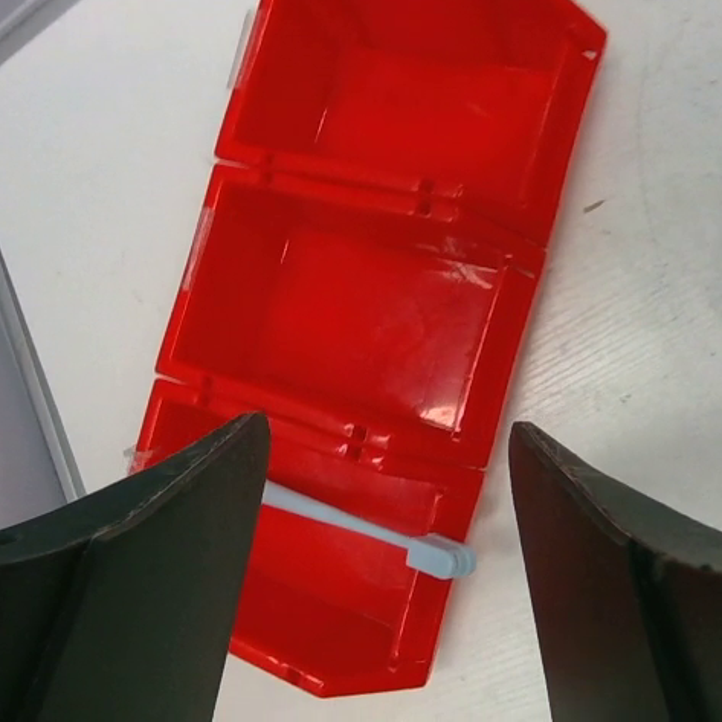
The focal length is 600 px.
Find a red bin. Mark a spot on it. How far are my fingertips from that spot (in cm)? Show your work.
Where the fingertips would meet: at (385, 431), depth: about 14.9 cm
Red bin: at (409, 128), depth: about 36.9 cm
Ahead = object depth - fingertip depth = 36.9 - 14.9 = 22.0 cm
Right of the fingertips: about 0.7 cm
Down from the fingertips: about -16.1 cm
Distance = sqrt(ahead^2 + right^2 + down^2) = sqrt(22.0^2 + 0.7^2 + (-16.1)^2) = 27.3 cm
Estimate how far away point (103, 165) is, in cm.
44.5
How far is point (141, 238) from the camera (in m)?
0.429
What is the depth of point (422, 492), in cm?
34.8
